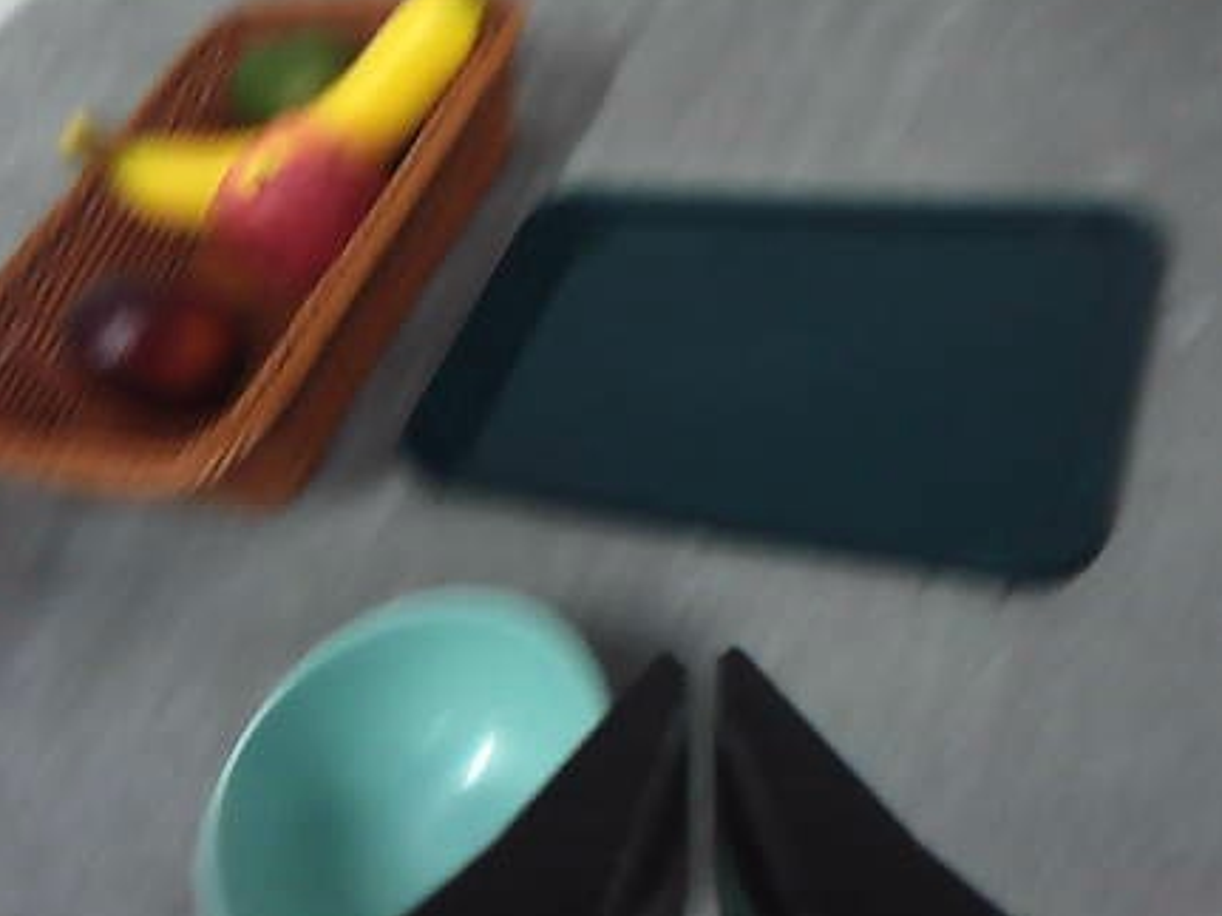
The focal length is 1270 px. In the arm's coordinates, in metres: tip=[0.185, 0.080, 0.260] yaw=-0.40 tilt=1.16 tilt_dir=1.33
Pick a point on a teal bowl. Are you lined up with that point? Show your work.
Teal bowl: at (423, 724)
Where the gripper would land if lowered straight down: below the picture
Gap right in the picture: about -0.171 m
Gap up in the picture: about 0.143 m
Picture right, in the arm's axes = (cos(yaw), sin(yaw)) = (cos(-0.40), sin(-0.40)) = (0.921, -0.389)
Picture up, in the arm's axes = (-sin(yaw), cos(yaw)) = (0.389, 0.921)
Move = gap right * picture right + gap up * picture up = -0.171 * (0.921, -0.389) + 0.143 * (0.389, 0.921) = (-0.102, 0.198) m
Target = tip + move = (0.185, 0.080) + (-0.102, 0.198) = (0.083, 0.278) m
Distance to move = sqrt((-0.102)^2 + 0.198^2) = 0.223 m
Lined up (within 0.02 m)? 0.223 >= 0.02, so no
